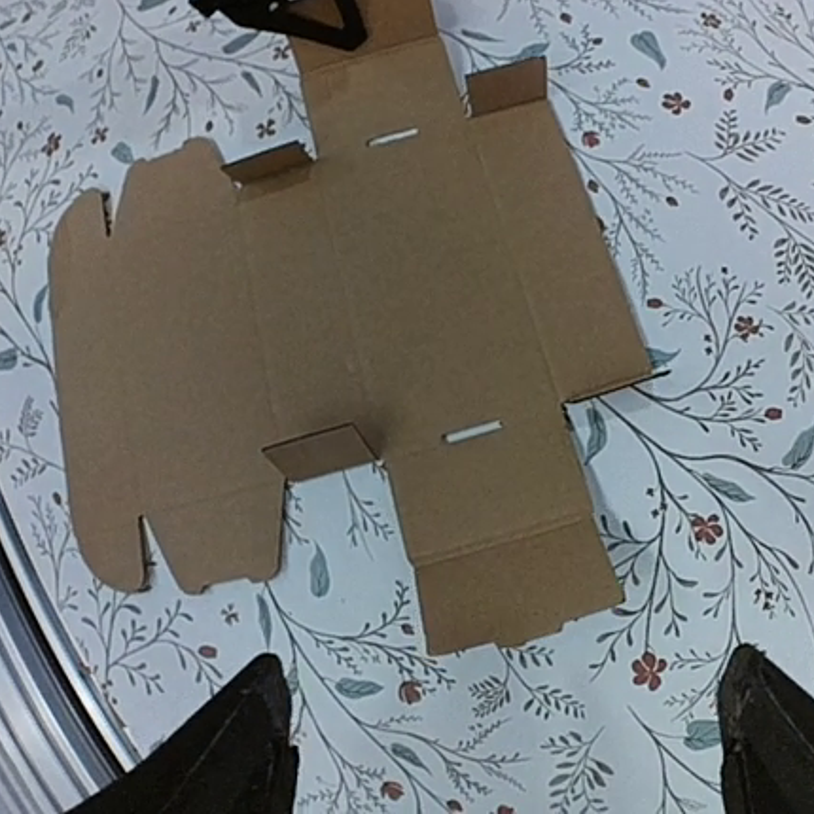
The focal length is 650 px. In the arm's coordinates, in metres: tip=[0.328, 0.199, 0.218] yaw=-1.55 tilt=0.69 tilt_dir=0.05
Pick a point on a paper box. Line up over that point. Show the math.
Paper box: at (400, 301)
Where the gripper would land: (515, 579)
Gap right in the image ≈ -0.055 m
Gap up in the image ≈ 0.140 m
Image right, in the arm's axes = (cos(yaw), sin(yaw)) = (cos(-1.55), sin(-1.55)) = (0.021, -1.000)
Image up, in the arm's axes = (-sin(yaw), cos(yaw)) = (1.000, 0.021)
Move = gap right × image right + gap up × image up = -0.055 × (0.021, -1.000) + 0.140 × (1.000, 0.021) = (0.139, 0.058) m
New position = tip + move = (0.328, 0.199) + (0.139, 0.058) = (0.467, 0.257) m
Distance to move = √(0.139² + 0.058²) = 0.151 m
Lined up to begin with (within 0.02 m)? 0.151 ≥ 0.02, so no
